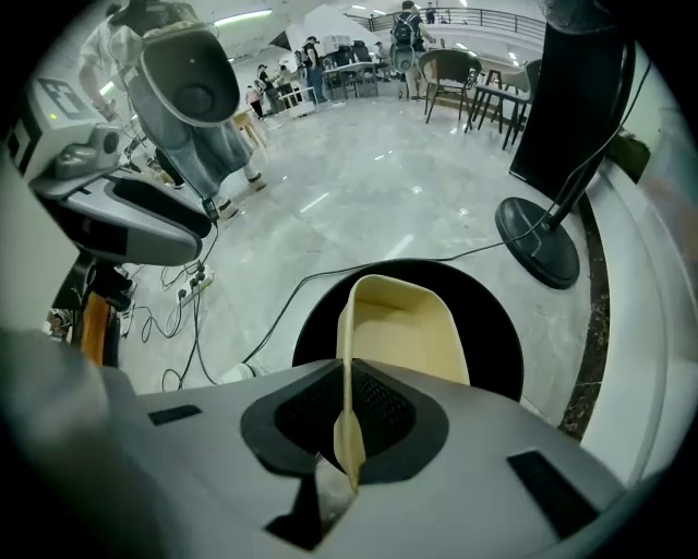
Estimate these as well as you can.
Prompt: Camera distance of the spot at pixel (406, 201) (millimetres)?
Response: The depth is 563 mm.

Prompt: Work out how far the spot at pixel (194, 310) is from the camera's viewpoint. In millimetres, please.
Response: It's 531 mm away.

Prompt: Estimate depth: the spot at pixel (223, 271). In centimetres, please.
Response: Somewhere near 59.3 cm.

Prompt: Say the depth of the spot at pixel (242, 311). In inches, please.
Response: It's roughly 18.9 in from the lens.

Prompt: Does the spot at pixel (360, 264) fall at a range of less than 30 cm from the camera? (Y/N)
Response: N

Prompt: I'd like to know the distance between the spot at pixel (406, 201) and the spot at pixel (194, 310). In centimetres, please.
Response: ~94.3 cm

